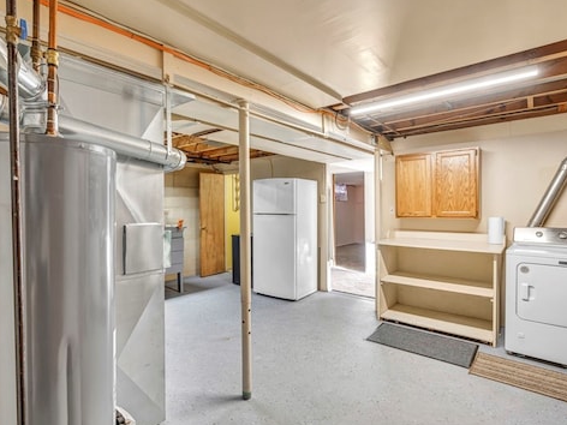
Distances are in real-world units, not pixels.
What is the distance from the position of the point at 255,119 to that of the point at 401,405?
2.52m

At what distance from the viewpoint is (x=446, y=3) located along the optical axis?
1.49 meters

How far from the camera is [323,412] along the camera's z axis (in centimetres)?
219

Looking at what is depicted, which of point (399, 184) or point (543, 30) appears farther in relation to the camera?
point (399, 184)

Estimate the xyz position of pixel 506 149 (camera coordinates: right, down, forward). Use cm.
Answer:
(255, -73, 383)

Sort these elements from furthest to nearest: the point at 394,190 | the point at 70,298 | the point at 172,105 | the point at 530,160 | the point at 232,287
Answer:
1. the point at 232,287
2. the point at 394,190
3. the point at 530,160
4. the point at 172,105
5. the point at 70,298

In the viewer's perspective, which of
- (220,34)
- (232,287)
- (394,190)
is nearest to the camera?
(220,34)

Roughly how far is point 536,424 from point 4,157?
320 cm

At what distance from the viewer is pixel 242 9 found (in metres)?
1.43

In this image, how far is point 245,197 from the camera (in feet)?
7.19

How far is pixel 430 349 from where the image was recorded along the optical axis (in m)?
3.25

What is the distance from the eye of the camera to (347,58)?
196 centimetres

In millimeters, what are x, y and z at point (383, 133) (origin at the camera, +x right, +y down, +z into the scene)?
(1297, -1042, 4226)

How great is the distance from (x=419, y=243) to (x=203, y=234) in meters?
3.96

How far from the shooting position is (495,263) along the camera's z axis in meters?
3.30

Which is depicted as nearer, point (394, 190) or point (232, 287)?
point (394, 190)

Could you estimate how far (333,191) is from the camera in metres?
6.21

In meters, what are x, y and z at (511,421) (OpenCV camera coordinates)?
(1.51, 1.41, 2.21)

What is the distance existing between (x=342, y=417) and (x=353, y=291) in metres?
3.27

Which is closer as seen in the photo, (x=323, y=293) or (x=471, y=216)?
(x=471, y=216)

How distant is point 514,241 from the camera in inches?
142

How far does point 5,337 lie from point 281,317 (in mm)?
3529

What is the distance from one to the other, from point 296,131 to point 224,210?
3.84 metres
